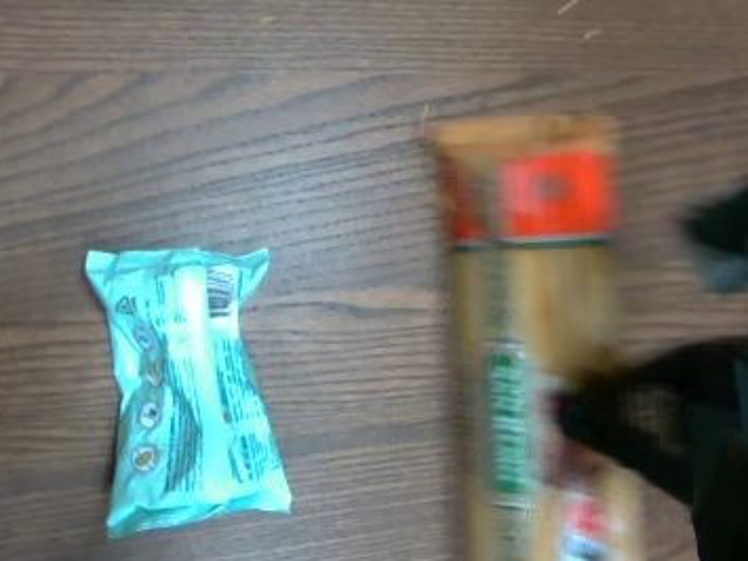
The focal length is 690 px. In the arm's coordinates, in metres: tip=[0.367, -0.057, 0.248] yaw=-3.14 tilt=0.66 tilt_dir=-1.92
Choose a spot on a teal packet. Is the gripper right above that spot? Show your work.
Teal packet: at (199, 456)
Spot straight below the gripper: (189, 377)
Gap right in the image ≈ 0.005 m
Gap up in the image ≈ -0.035 m
Image right, in the arm's axes = (cos(yaw), sin(yaw)) = (cos(-3.14), sin(-3.14)) = (-1.000, -0.002)
Image up, in the arm's axes = (-sin(yaw), cos(yaw)) = (0.002, -1.000)
Move = gap right · image right + gap up · image up = 0.005 · (-1.000, -0.002) + (-0.035) · (0.002, -1.000) = (-0.005, 0.035) m
New position = tip + move = (0.367, -0.057) + (-0.005, 0.035) = (0.362, -0.022) m
Length of the move = √((-0.005)² + 0.035²) = 0.035 m
Lined up (within 0.02 m)? 0.035 ≥ 0.02, so no
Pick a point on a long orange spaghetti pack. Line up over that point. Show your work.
Long orange spaghetti pack: at (525, 165)
Spot straight below the gripper: (189, 377)
Gap right in the image ≈ 0.167 m
Gap up in the image ≈ 0.109 m
Image right, in the arm's axes = (cos(yaw), sin(yaw)) = (cos(-3.14), sin(-3.14)) = (-1.000, -0.002)
Image up, in the arm's axes = (-sin(yaw), cos(yaw)) = (0.002, -1.000)
Move = gap right · image right + gap up · image up = 0.167 · (-1.000, -0.002) + 0.109 · (0.002, -1.000) = (-0.167, -0.109) m
New position = tip + move = (0.367, -0.057) + (-0.167, -0.109) = (0.200, -0.166) m
Length of the move = √((-0.167)² + (-0.109)²) = 0.199 m
Lined up already (within 0.02 m)? 0.199 ≥ 0.02, so no
